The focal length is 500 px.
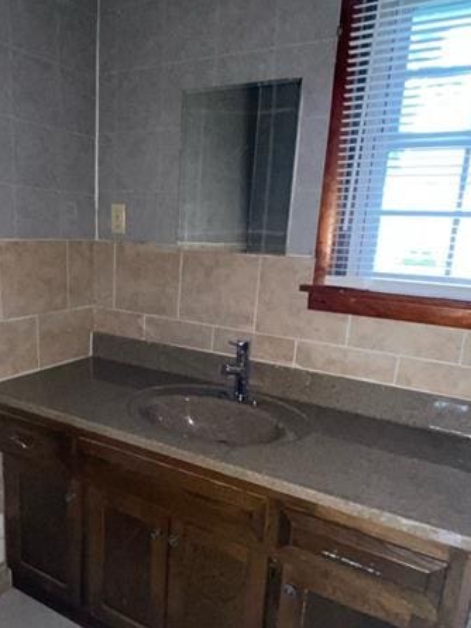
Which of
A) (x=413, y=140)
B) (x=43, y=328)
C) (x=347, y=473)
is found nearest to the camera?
(x=347, y=473)

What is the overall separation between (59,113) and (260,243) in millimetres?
849

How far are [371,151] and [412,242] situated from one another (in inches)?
11.4

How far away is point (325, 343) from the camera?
1644mm

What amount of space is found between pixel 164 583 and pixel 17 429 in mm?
678

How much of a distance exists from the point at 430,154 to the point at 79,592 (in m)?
1.73

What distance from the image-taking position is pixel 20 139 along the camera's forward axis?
1630 millimetres

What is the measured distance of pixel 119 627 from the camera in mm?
1477

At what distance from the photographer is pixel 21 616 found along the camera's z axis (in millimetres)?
1637

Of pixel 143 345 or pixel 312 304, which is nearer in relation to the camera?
pixel 312 304

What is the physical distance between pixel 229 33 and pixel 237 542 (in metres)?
1.55

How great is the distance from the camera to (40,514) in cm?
159

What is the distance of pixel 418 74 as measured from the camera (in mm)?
1492

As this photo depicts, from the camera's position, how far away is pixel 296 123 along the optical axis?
1636 mm

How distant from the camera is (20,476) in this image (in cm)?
161

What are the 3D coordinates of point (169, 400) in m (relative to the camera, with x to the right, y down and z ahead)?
(-0.24, 0.31, 1.71)

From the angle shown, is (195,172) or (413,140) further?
(195,172)

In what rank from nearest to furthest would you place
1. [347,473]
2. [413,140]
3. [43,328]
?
[347,473], [413,140], [43,328]

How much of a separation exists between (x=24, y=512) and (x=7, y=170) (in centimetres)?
117

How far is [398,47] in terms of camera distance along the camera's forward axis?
150cm

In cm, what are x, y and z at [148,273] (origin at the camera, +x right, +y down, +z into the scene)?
(-34, -15, 189)

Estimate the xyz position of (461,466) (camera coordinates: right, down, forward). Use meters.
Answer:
(0.57, 0.39, 1.30)

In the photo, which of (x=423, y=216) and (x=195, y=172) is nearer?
(x=423, y=216)
